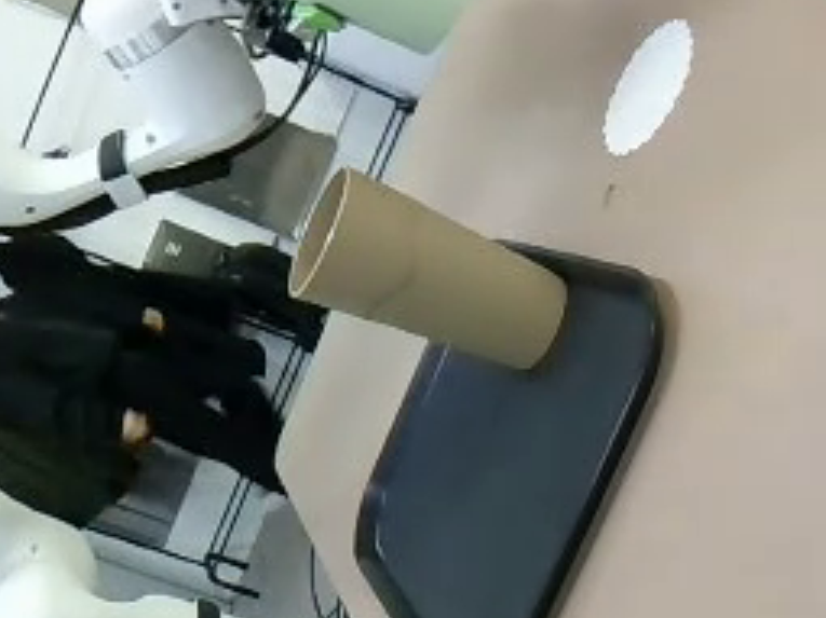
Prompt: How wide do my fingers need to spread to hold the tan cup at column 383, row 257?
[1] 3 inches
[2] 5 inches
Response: 1

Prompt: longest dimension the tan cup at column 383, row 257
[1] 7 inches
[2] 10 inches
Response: 1

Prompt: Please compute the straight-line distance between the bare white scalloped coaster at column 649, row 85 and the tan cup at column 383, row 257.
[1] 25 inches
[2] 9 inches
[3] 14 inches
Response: 2

